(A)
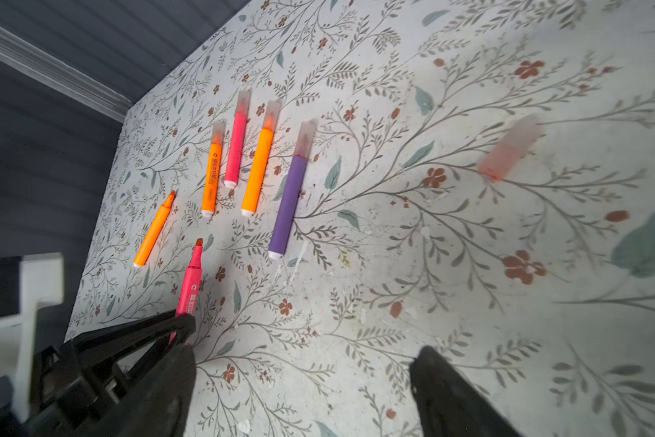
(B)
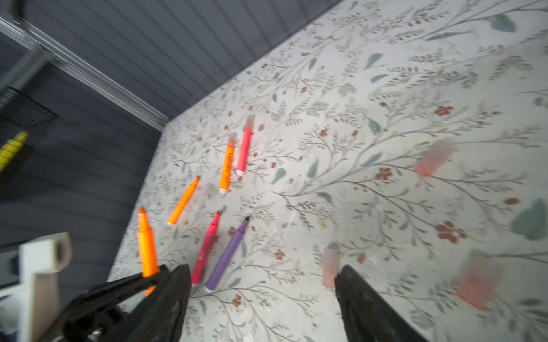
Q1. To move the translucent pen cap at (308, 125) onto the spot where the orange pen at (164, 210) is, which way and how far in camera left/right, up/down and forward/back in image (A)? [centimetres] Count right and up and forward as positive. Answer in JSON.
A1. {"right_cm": -21.9, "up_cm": -8.7, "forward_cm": 13.0}

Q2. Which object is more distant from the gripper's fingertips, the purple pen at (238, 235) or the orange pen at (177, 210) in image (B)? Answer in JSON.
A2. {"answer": "orange pen"}

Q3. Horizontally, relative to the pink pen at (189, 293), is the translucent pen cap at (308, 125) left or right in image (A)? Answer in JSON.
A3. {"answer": "right"}

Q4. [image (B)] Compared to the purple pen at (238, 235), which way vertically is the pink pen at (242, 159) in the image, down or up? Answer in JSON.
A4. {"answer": "up"}

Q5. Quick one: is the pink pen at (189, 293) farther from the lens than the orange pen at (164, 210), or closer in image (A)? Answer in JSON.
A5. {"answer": "closer"}

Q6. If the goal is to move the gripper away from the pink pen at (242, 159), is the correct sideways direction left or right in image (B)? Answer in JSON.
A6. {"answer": "right"}

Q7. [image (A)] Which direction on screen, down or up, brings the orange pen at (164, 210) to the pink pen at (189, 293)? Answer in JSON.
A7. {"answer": "down"}

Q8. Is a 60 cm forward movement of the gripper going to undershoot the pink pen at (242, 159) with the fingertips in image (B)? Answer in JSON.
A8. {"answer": false}

